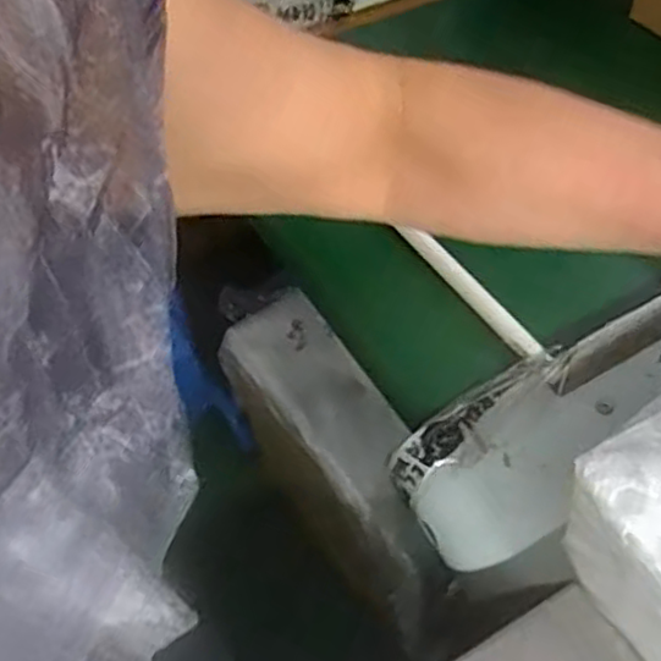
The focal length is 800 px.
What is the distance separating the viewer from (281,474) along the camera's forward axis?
3.843 feet

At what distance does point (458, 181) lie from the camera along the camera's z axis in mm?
318

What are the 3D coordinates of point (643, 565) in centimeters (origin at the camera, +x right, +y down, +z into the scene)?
(16.6, 12.4, 42.7)

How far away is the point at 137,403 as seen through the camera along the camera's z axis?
22.4cm

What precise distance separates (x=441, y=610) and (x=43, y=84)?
2.752 ft

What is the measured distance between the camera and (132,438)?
22.4 cm

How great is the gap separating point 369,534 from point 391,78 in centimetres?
71.8

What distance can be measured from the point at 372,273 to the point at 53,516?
58.0 centimetres

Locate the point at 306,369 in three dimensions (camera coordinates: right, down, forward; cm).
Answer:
(-3.1, 5.0, 107.4)

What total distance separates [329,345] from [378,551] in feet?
0.920

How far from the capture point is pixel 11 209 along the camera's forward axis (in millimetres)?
179

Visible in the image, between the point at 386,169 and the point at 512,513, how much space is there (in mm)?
362

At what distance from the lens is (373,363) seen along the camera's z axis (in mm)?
728

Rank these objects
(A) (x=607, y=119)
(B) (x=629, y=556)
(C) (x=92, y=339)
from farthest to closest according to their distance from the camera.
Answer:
1. (B) (x=629, y=556)
2. (A) (x=607, y=119)
3. (C) (x=92, y=339)

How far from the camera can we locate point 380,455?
0.971 metres

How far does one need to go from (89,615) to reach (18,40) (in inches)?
5.75

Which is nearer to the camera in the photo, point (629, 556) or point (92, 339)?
point (92, 339)

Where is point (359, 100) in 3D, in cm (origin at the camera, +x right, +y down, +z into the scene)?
(1.1, -8.9, 30.6)

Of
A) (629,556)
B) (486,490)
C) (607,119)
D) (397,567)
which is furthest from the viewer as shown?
(397,567)

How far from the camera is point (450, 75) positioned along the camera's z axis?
32.2 cm

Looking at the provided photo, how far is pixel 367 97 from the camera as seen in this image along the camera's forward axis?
30.8cm

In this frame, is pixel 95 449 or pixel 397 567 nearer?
pixel 95 449

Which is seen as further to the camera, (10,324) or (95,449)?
(95,449)
